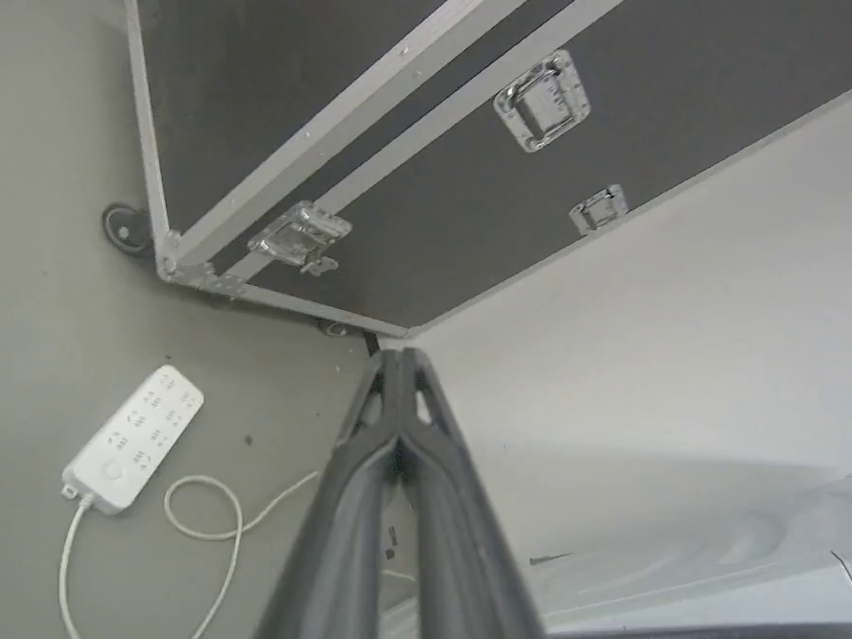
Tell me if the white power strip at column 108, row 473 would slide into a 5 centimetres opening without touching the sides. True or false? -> false
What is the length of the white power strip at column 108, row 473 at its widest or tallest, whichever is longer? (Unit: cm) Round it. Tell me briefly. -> 24 centimetres end to end.
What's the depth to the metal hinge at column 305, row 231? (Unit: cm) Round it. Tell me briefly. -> Depth: 77 centimetres.
